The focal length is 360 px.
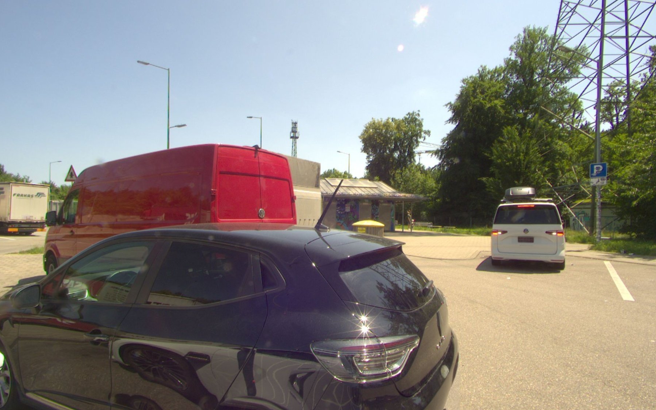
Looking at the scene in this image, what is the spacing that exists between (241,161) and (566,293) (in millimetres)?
6634

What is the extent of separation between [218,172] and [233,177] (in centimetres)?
25

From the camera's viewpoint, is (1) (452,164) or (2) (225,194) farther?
(1) (452,164)

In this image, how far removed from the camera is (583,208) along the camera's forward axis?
37.5 metres

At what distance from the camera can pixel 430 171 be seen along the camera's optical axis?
185 feet

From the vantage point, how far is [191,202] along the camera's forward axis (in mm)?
5063

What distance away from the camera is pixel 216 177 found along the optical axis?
494cm

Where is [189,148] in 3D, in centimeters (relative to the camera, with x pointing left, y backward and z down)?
(204, -528, -79)

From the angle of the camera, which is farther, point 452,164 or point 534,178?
point 452,164

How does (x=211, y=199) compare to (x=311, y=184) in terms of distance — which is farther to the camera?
(x=311, y=184)

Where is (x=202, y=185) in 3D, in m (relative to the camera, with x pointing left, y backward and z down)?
(1.74, -4.97, -0.25)

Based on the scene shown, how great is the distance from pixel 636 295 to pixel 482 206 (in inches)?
1768

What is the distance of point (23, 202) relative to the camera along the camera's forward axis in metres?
27.4

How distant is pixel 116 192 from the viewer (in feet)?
20.9

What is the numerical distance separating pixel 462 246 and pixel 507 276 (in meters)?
8.83

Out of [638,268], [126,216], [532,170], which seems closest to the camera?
[126,216]

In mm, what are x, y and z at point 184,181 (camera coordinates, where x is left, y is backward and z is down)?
(2092, -5211, -323)

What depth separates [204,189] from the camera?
4944 millimetres

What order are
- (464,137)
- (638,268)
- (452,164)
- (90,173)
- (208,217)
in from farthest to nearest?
(452,164) > (464,137) > (638,268) > (90,173) > (208,217)

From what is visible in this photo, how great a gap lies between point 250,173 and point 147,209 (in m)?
1.82

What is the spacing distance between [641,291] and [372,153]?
62.5 m

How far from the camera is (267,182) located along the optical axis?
5.68 metres

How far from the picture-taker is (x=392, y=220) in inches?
1205
